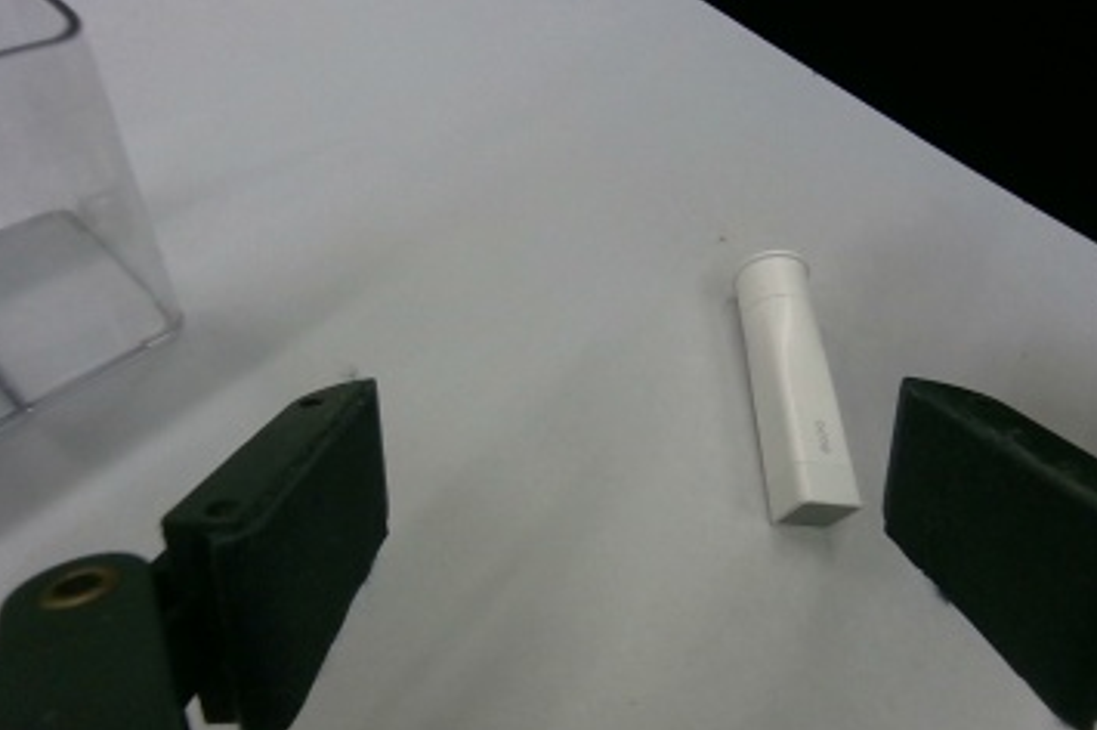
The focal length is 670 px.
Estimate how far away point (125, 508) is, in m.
0.158
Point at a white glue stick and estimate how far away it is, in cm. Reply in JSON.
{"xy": [814, 499], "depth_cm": 18.3}
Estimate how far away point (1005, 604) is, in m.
0.074
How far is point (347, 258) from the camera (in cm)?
21.5
